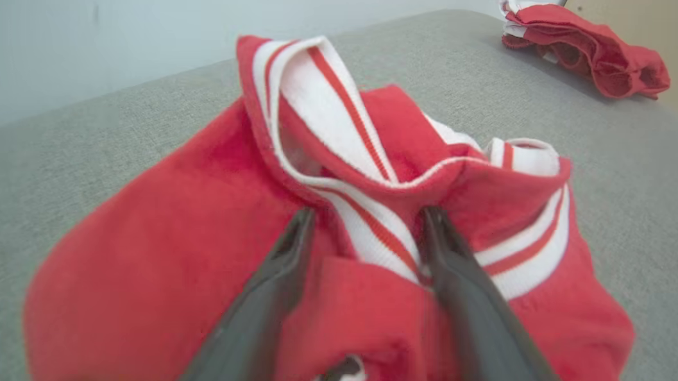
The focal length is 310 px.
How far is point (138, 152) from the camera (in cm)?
16.7
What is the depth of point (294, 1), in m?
0.410
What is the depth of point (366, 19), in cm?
51.0
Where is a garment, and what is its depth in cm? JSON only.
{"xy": [580, 44], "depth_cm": 28.6}
